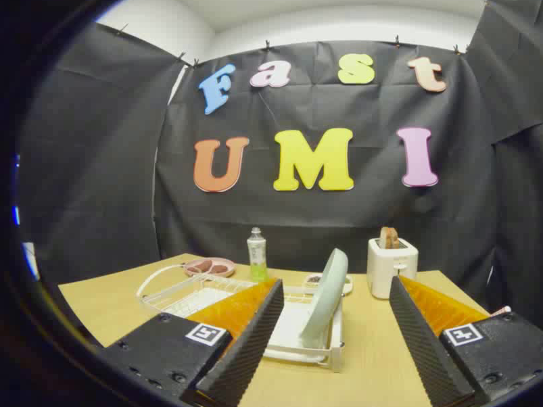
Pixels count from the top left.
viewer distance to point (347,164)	87 cm
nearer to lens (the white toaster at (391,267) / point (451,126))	the white toaster at (391,267)
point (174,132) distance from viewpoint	112 cm
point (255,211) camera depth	98 cm
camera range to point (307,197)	91 cm
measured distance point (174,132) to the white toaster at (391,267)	127 cm
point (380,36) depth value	81 cm
